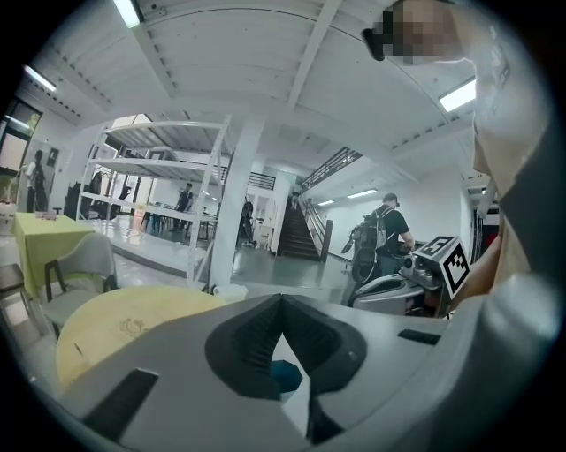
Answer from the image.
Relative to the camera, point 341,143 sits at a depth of 1.884m.
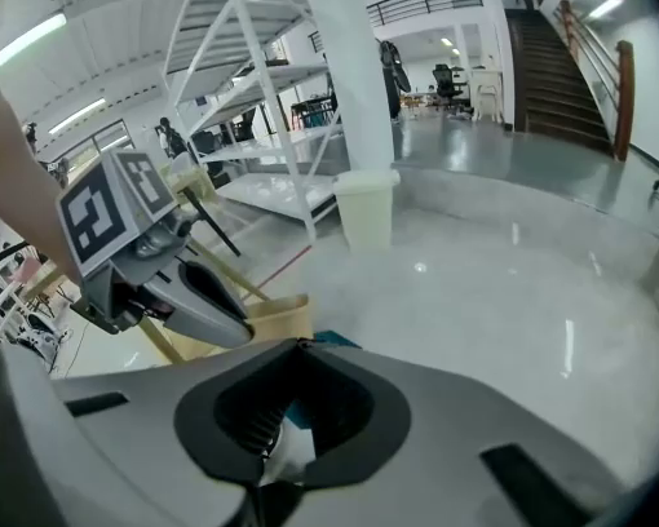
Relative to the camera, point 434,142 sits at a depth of 1.501m.
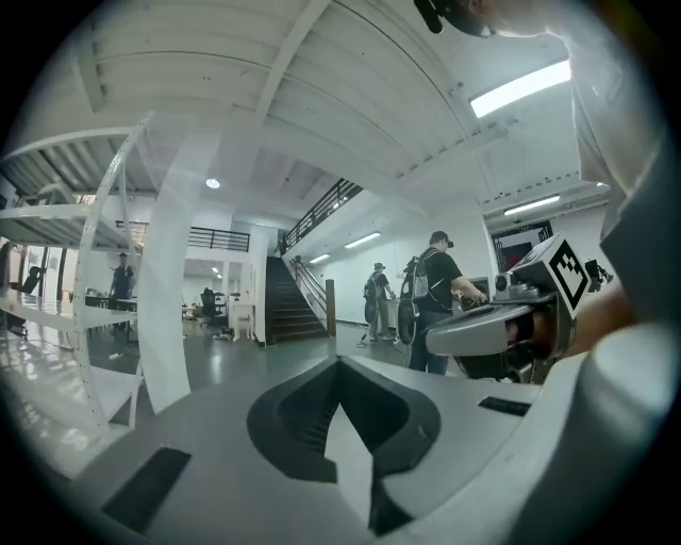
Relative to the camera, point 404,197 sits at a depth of 2.426m.
